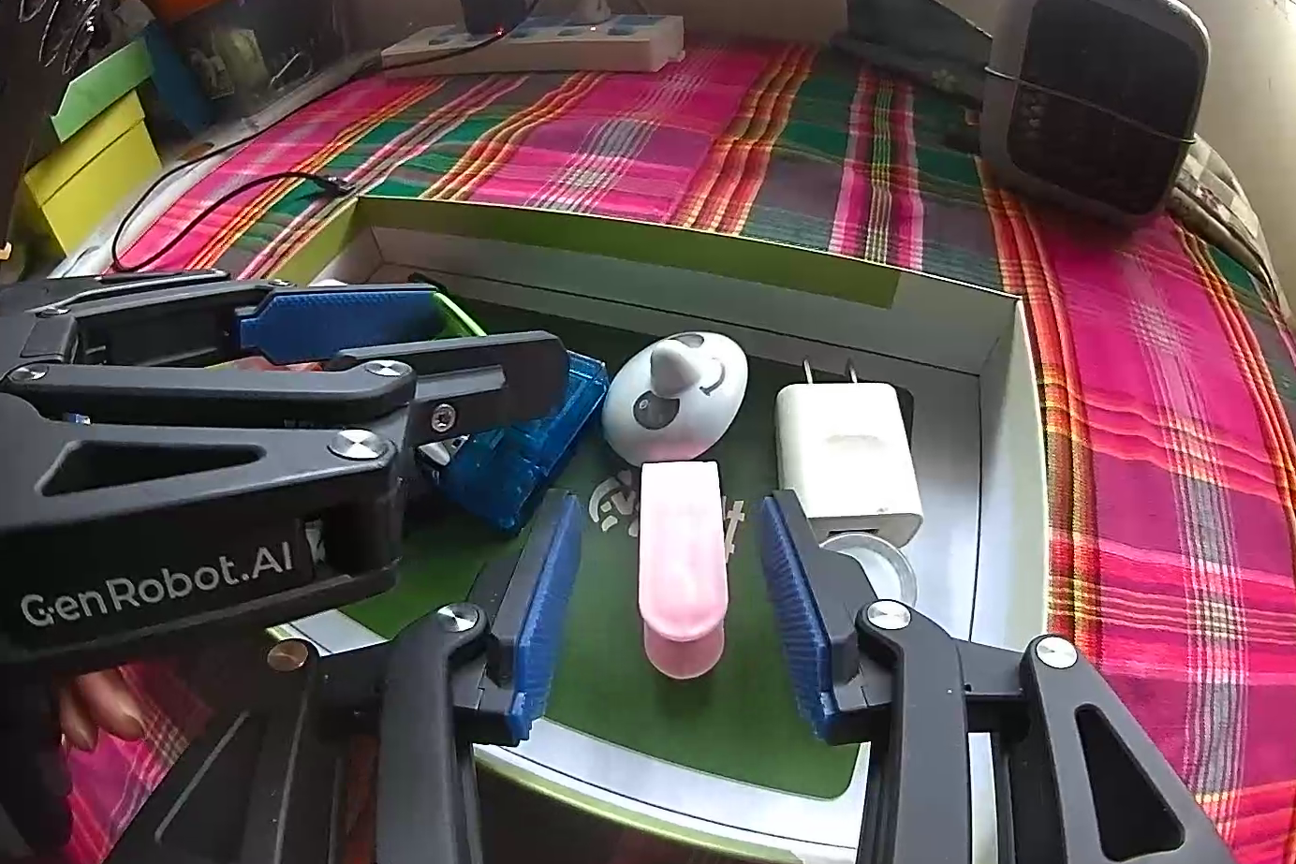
The span of the pink clip from edge to edge is 0.7 inches.
The z-distance from the camera to the pink clip is 4.3 inches.
